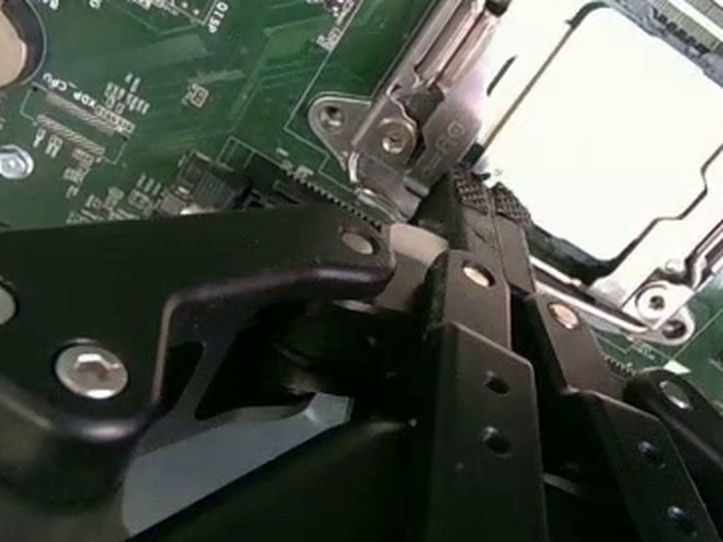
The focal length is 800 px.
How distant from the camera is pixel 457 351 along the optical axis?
0.094 metres

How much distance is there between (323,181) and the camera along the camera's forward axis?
0.172 m

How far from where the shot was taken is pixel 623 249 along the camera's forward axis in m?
0.167

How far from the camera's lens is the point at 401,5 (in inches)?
5.98

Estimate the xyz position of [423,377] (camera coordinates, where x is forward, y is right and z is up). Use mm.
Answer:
(93, 7, -12)

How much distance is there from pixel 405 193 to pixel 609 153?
0.139 ft

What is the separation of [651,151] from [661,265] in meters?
0.030

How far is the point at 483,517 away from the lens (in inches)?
2.78

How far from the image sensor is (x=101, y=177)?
0.576 feet

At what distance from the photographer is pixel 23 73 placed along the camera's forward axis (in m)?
0.160

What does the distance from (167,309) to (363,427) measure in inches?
0.96

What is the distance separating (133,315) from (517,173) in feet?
0.324

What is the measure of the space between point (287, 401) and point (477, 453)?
37 millimetres

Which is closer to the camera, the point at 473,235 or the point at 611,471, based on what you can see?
the point at 611,471

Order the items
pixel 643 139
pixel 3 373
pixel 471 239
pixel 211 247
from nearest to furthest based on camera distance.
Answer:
1. pixel 3 373
2. pixel 211 247
3. pixel 471 239
4. pixel 643 139

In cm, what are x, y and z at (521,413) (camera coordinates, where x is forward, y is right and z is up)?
(8.8, 1.8, -1.6)

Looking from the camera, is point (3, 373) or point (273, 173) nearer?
point (3, 373)

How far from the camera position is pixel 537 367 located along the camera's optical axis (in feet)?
0.363

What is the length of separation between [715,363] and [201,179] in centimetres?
12.9

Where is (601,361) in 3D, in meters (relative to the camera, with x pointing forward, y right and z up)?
(0.115, 0.035, -0.013)

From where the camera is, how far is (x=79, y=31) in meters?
0.160

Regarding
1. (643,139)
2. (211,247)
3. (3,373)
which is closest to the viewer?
(3,373)
